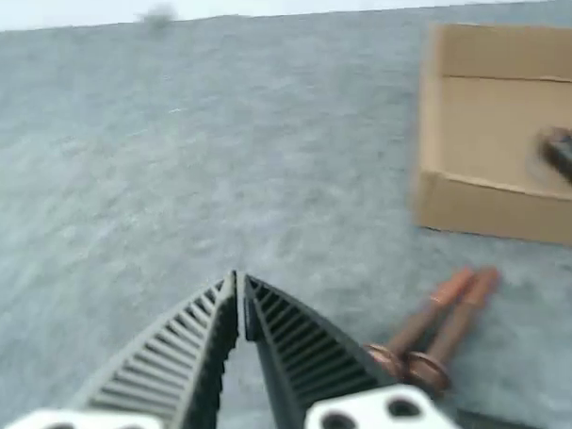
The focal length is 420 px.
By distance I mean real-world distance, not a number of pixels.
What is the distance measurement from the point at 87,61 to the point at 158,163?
15.6 cm

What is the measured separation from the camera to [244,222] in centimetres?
24.3

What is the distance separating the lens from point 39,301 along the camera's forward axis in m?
0.219

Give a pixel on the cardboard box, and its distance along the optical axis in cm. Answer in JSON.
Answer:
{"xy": [482, 206], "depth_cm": 20.2}

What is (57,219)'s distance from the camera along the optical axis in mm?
254

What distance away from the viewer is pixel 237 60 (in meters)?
0.352

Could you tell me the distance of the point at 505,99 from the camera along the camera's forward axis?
29.8 cm

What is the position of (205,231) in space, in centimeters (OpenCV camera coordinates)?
(-4.6, 1.0, 24.1)

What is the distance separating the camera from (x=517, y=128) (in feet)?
0.918

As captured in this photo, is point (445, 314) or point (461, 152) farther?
point (461, 152)

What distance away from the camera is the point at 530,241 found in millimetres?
223

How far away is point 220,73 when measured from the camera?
34.2cm

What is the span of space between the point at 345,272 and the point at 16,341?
0.165 meters

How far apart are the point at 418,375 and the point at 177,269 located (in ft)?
0.422

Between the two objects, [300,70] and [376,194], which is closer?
[376,194]

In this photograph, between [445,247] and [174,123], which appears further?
[174,123]

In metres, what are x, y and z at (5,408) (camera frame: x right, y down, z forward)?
(-0.125, 0.086, 0.187)

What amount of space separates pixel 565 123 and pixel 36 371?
0.338 m
